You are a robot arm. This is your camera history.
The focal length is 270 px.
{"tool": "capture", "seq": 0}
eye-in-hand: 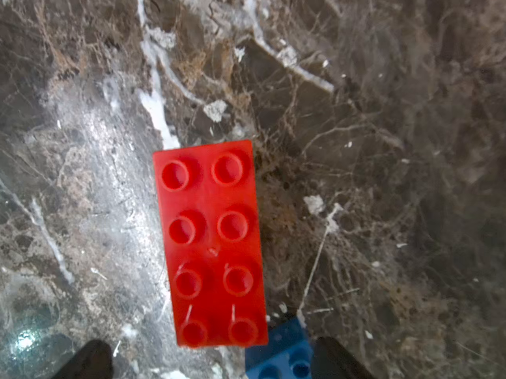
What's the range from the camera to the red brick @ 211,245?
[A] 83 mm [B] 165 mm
A
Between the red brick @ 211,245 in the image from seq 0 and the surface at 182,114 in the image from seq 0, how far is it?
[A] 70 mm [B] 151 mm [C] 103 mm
A
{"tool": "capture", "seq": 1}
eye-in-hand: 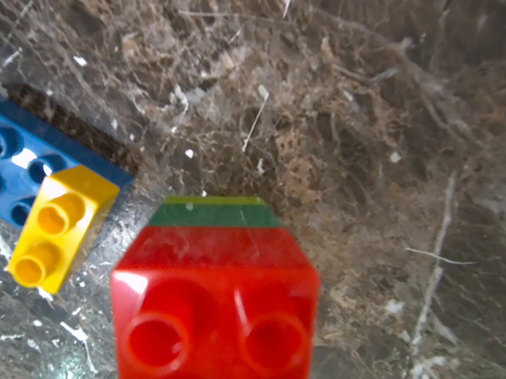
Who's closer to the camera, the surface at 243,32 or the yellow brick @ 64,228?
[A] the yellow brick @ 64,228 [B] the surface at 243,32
A
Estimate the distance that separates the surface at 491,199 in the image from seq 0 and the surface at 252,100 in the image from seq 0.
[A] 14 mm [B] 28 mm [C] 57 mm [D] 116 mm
D
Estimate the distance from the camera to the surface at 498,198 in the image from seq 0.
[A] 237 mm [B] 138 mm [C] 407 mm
B
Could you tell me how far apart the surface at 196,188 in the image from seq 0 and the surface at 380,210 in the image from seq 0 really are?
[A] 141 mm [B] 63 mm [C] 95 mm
C
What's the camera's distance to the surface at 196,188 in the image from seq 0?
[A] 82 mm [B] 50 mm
A
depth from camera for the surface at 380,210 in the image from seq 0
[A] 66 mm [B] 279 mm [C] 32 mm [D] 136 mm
D
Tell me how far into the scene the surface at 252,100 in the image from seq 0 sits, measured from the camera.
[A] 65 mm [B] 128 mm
B
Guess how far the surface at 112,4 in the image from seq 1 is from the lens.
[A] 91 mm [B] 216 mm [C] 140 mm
A
